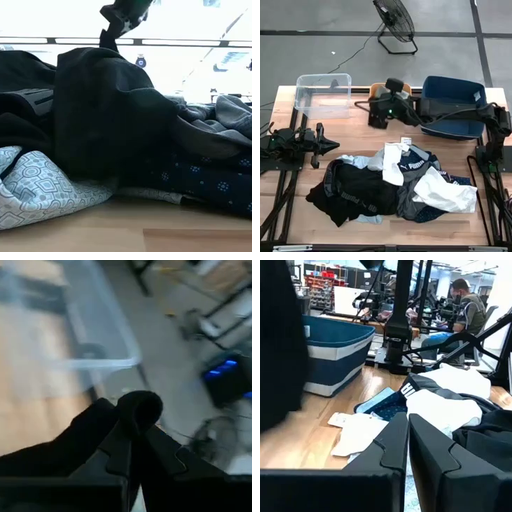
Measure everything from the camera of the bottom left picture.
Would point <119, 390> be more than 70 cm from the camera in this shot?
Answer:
yes
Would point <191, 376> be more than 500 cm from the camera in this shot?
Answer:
no
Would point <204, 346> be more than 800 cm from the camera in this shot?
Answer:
no
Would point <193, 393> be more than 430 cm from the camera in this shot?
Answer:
no
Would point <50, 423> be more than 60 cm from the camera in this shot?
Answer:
no
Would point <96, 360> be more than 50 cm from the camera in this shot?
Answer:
no
